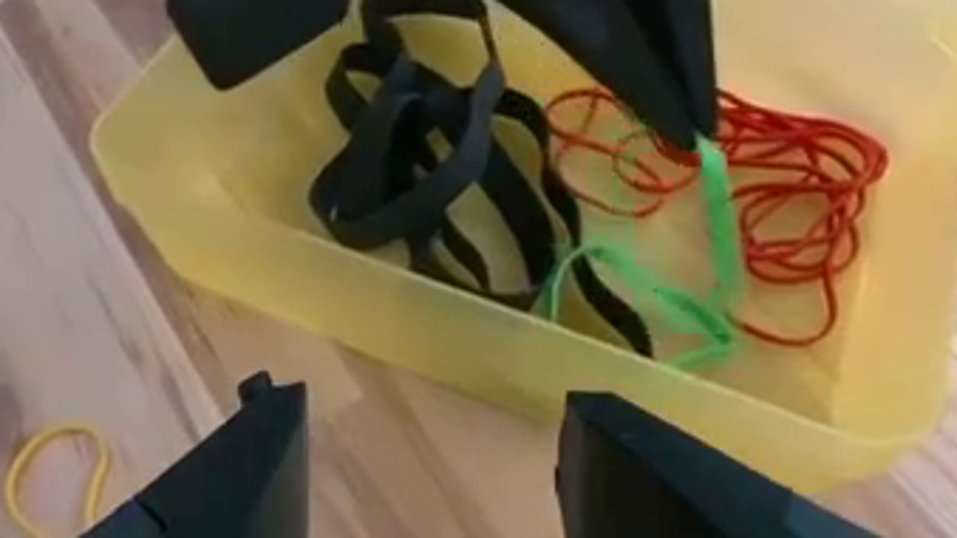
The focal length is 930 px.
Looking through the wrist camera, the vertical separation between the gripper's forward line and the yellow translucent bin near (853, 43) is 7 mm up.
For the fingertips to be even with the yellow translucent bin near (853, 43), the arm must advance 269 mm.
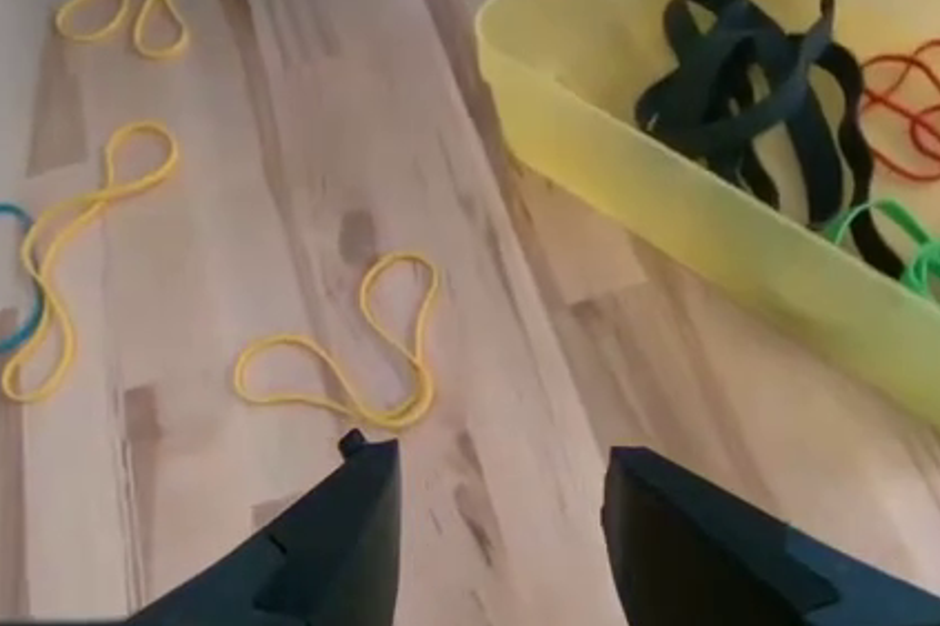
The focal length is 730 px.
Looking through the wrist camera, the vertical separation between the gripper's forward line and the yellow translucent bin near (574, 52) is 63 mm up.
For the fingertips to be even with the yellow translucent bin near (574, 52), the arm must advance 278 mm.
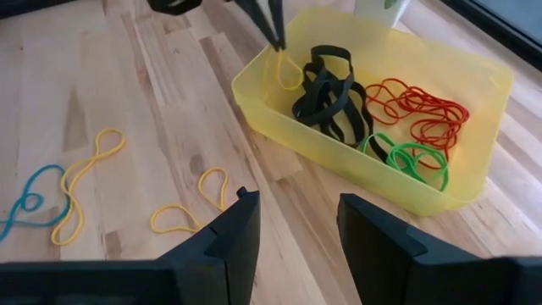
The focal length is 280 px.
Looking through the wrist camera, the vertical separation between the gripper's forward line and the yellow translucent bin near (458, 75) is 25 mm up.
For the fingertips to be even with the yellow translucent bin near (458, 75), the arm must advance 269 mm.
